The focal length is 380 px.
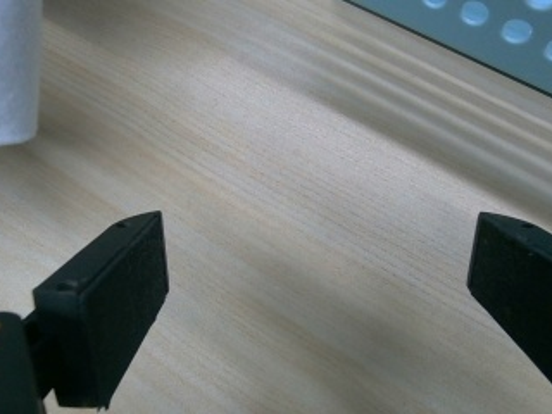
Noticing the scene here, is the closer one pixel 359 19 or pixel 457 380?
pixel 457 380

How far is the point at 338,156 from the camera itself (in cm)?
14.2

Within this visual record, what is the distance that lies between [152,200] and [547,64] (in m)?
0.150

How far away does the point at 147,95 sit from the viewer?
6.19 inches

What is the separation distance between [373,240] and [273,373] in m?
0.057

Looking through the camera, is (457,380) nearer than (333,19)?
Yes

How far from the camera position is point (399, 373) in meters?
0.121

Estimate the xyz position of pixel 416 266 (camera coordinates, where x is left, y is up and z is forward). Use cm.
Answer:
(-4.9, -2.1, 12.9)

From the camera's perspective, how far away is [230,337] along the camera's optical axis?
12.9cm

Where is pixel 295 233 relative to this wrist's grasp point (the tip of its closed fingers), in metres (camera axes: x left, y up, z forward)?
(0.005, -0.003, 0.024)

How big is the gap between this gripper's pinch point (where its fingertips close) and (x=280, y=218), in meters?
0.028

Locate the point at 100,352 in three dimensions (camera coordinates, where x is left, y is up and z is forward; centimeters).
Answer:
(2.9, -2.4, 6.3)

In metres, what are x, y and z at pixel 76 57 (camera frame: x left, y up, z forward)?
(0.087, 0.066, 0.166)

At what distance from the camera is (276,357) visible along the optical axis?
126 mm

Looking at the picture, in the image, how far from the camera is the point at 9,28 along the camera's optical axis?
0.098 meters

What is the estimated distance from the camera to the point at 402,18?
5.76 inches

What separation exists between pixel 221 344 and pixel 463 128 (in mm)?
118

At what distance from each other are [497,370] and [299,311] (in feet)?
0.217

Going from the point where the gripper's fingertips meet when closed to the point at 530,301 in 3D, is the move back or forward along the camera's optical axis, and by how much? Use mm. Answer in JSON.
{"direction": "back", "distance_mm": 36}

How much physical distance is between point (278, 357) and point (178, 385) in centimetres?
3.5

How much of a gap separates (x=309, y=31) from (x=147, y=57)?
0.070 meters

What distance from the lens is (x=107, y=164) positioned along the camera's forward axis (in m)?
0.151

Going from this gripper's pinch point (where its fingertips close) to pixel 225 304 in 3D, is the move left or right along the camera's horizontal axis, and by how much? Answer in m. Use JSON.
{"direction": "left", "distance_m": 0.030}

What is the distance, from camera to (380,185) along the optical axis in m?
0.137

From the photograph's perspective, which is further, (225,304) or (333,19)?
(333,19)
